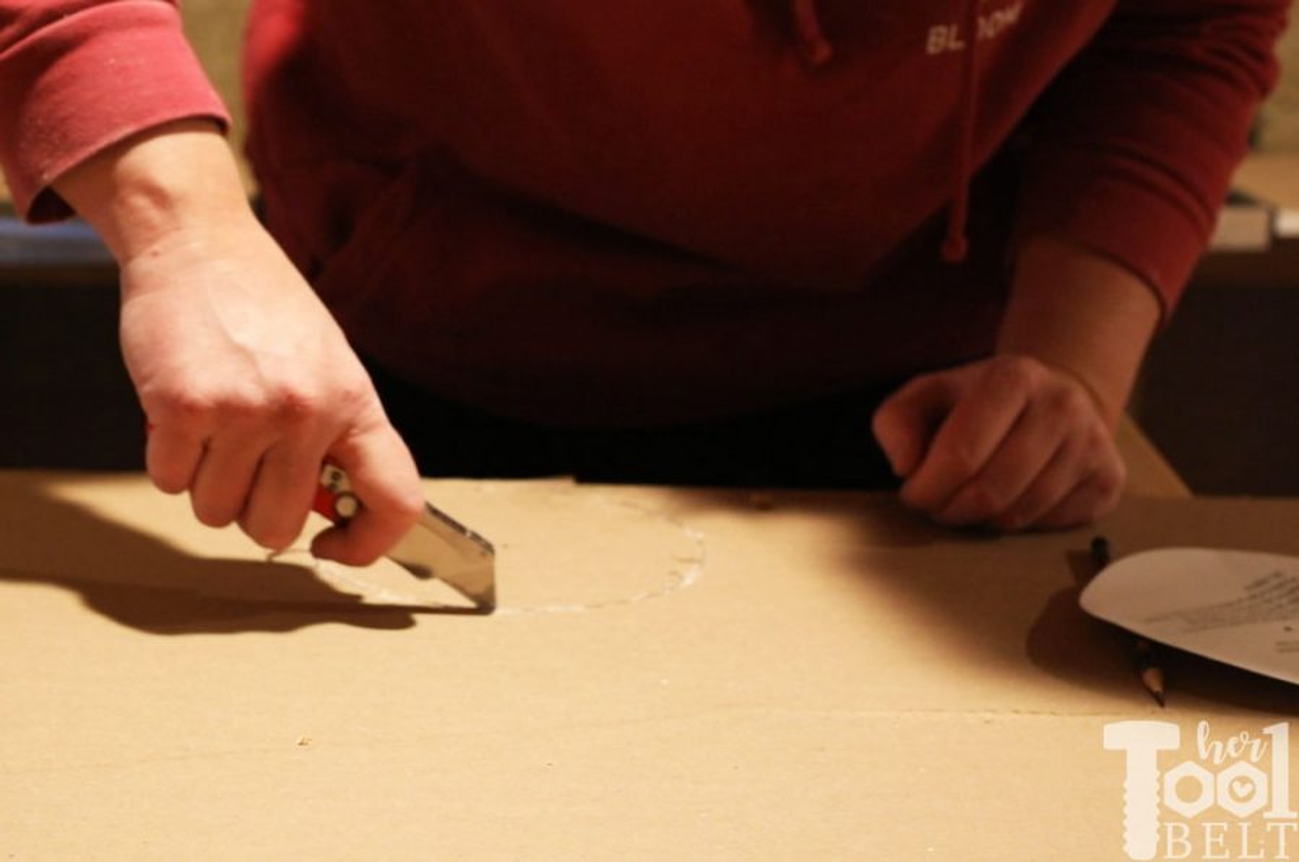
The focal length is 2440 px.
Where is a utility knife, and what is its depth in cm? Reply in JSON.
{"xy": [423, 543], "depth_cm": 89.8}
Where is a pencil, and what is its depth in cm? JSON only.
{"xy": [1140, 643], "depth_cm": 85.4}
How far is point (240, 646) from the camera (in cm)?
84.3
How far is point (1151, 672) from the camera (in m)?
0.833
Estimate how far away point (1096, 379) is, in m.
1.041
